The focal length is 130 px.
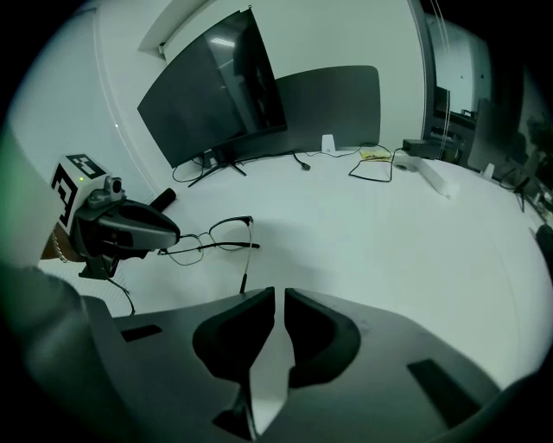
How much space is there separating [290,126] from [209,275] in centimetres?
46.0

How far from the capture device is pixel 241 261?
6.64 inches

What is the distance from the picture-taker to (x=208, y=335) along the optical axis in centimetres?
3.7

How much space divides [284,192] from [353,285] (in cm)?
20.9

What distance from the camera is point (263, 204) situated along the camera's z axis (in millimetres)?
255

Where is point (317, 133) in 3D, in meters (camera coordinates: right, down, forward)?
(0.125, -0.285, 0.361)

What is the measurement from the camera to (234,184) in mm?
374

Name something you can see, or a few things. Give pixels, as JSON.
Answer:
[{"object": "glasses", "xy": [217, 236]}]

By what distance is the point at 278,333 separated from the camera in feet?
0.322

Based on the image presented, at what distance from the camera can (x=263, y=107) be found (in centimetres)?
28.4

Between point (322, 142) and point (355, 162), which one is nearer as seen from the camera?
point (355, 162)

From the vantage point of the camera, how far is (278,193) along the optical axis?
270mm

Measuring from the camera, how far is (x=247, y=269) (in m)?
0.157

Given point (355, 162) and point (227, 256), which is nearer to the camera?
point (227, 256)

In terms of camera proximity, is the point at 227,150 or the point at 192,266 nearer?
the point at 192,266

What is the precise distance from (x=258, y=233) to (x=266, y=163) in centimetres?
32.3

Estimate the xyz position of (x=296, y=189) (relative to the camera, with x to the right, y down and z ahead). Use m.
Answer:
(0.038, -0.068, 0.263)

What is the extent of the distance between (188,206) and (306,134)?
44.1 cm
